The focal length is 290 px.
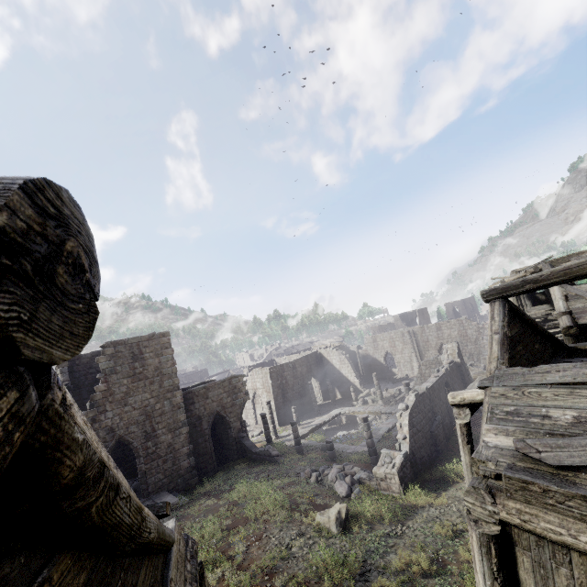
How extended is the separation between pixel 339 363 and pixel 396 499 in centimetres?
2638

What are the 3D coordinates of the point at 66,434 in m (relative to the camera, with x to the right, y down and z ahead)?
(-0.69, 0.43, 0.89)

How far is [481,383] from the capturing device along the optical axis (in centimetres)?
651

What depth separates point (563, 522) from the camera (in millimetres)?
4203

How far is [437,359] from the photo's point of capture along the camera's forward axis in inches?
1247

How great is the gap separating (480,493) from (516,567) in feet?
3.68

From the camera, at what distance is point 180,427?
19.9m

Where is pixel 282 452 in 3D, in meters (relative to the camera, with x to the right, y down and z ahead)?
(-0.85, 12.89, 23.78)

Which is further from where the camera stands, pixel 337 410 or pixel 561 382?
pixel 337 410

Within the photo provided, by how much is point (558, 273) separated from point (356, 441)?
22.0 meters

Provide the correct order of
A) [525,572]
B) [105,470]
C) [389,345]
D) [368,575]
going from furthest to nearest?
[389,345], [368,575], [525,572], [105,470]

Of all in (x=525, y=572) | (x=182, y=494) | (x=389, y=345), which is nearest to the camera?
(x=525, y=572)

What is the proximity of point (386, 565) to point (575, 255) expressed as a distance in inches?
728

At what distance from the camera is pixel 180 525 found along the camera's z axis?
46.5 feet

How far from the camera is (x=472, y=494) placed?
5.12m

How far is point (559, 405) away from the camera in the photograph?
5199 mm

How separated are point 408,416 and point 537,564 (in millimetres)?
13173

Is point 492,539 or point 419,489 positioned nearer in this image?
point 492,539

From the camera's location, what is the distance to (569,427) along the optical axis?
16.0ft

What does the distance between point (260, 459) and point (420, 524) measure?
13.2m

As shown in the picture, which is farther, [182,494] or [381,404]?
[381,404]

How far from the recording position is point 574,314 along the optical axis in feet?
44.2

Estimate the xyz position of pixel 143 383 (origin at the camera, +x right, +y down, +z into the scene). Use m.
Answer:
(-9.76, 5.88, 19.09)
